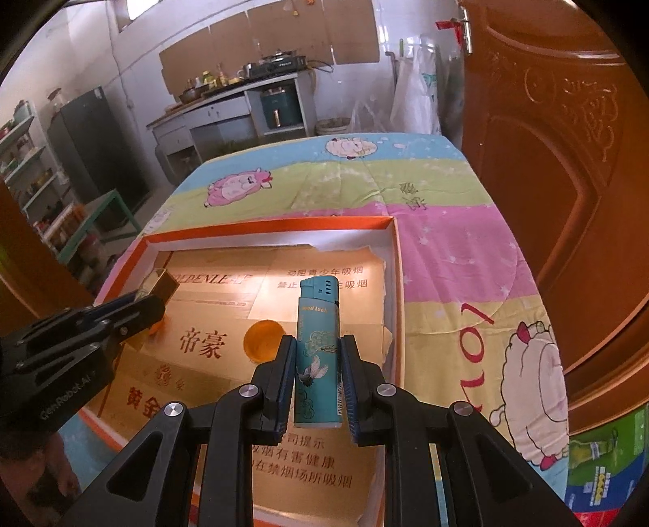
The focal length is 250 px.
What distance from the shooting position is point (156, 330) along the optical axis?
19.7 centimetres

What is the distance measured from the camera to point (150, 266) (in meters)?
0.27

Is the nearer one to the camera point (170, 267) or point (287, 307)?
point (287, 307)

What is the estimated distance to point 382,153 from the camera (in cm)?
35.4

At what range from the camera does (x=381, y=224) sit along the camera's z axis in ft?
0.66

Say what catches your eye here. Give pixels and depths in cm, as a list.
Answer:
- teal lighter (317, 353): 11.3 cm

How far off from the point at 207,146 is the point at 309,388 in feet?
6.56

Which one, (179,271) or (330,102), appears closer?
(179,271)

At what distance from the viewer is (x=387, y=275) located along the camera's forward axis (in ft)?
0.62

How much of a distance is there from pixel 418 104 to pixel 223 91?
3.767ft

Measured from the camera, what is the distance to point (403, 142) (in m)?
0.38

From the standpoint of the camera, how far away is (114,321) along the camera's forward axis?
4.18 inches

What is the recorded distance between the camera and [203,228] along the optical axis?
0.24 m

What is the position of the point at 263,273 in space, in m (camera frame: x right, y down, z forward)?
(-0.050, -0.003, 0.219)

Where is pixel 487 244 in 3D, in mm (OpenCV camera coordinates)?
(164, -33, 204)

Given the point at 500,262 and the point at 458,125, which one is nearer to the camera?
the point at 500,262

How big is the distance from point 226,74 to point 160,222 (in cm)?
190.2

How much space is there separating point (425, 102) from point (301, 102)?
0.71 meters
